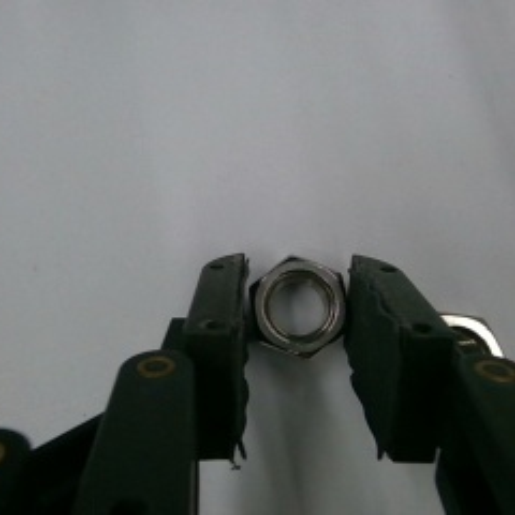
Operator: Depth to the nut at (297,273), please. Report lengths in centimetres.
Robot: 9.5 cm.
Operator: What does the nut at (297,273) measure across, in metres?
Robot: It's about 0.018 m across.
